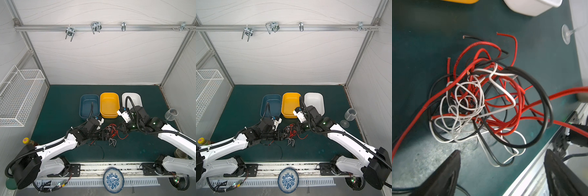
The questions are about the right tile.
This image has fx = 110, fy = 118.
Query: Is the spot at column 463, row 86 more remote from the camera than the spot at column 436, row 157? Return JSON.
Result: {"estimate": false}
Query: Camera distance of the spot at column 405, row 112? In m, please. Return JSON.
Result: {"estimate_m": 0.139}
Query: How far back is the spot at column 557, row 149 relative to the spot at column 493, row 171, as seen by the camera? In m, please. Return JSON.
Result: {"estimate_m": 0.106}
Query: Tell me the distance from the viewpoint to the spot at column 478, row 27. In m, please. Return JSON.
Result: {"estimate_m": 0.191}
